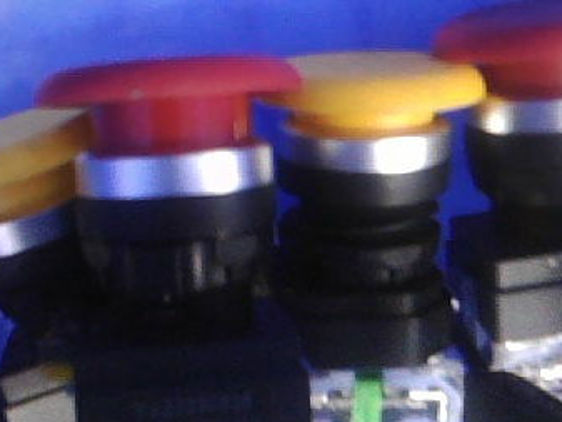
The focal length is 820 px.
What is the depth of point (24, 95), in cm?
15.2
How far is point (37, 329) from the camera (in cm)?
13.1
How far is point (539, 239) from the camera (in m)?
0.139
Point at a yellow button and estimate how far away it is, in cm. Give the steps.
Position in the image: (357, 95)
Edge pixels: (279, 95), (482, 95)
Apparent size = 482 - 279 = 203 px
Real size ≈ 3.1 cm
Distance from the camera = focal length · real size / apparent size = 820 · 3.1 / 203 = 12.5 cm
